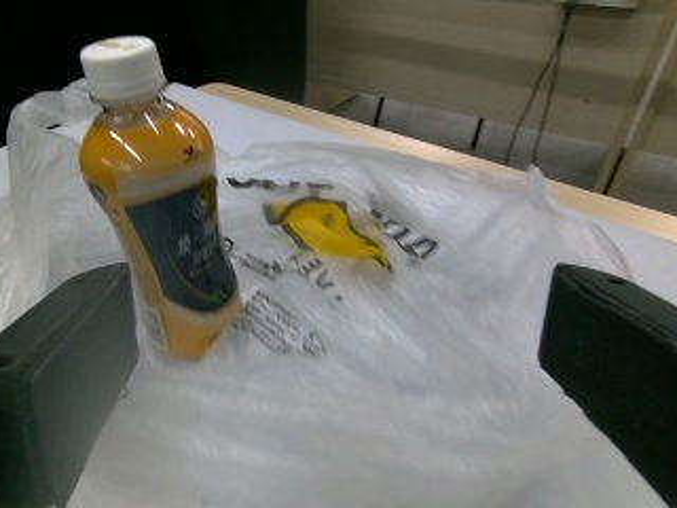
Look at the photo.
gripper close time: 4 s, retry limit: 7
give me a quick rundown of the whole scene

A bottle with an orange body, dark label and white cap stands on the left of a white tabletop. A crumpled translucent plastic bag with dark print and a yellow logo covers much of the table. Dark gripper jaws show at both sides, with a beige wall and some cables in the background.

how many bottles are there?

One

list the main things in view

Bottle, plastic bag, table, gripper jaws, cables

Estimate the real-world distance between the surface at (671, 68) and the surface at (502, 310).

Roughly 125.5 cm in a straight line.

Could you check which is nearer to the camera, the surface at (1, 164) or the bottle at (157, 223)?

The nearer one is the bottle at (157, 223).

Estimate the distance that separates the surface at (1, 164) and the bottle at (157, 223).

The distance is about 36.9 cm.

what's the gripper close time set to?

The gripper close time is set to 4 s.

